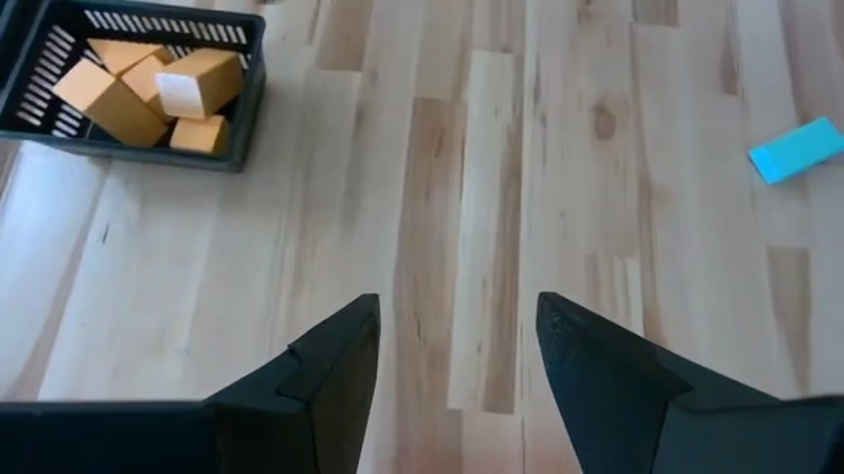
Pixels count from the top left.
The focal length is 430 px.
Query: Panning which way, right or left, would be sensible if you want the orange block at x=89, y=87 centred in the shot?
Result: left
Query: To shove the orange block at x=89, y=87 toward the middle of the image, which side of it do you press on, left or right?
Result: left
